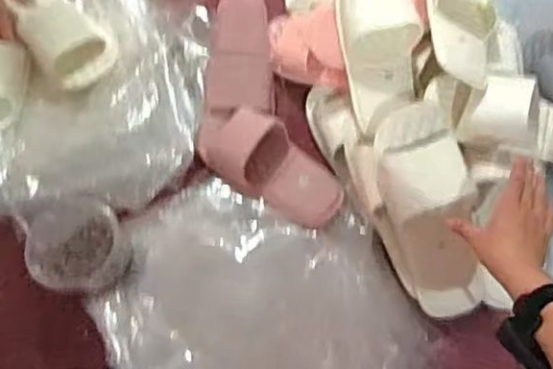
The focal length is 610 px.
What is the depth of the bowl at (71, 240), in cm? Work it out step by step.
Opposite edges: (23, 247), (132, 247)
True size parallel to the image plane ≈ 13.6 cm
Size in the image = 132 − 23 = 109 px
Depth = focal length × true size / size in the image = 610 × 13.6 / 109 = 76.1 cm
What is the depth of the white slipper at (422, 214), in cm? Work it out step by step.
Opposite edges: (398, 107), (470, 310)
True size parallel to the image plane ≈ 27.2 cm
Size in the image = √((470 − 398)² + (310 − 107)²) = 215 px
Depth = focal length × true size / size in the image = 610 × 27.2 / 215 = 77.2 cm
